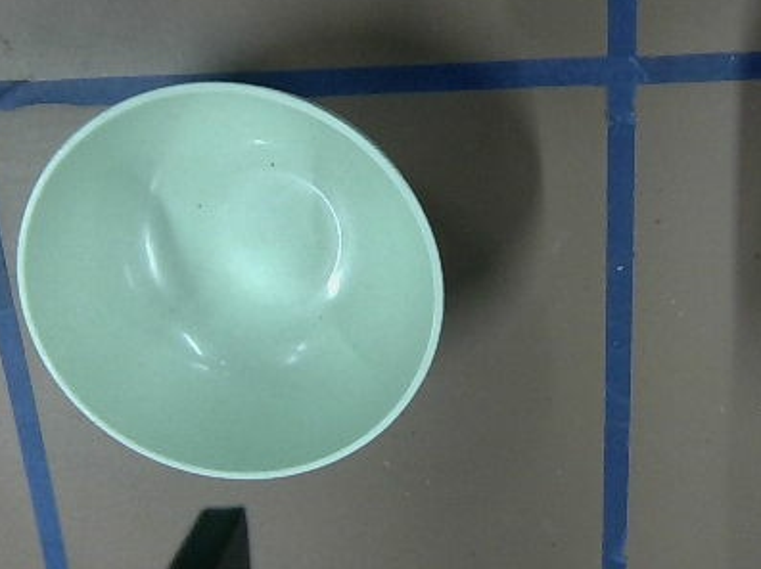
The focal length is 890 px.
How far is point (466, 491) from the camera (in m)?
0.361
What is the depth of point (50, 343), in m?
0.288
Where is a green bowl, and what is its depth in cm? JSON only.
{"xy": [234, 288], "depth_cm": 33.0}
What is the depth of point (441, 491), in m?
0.362
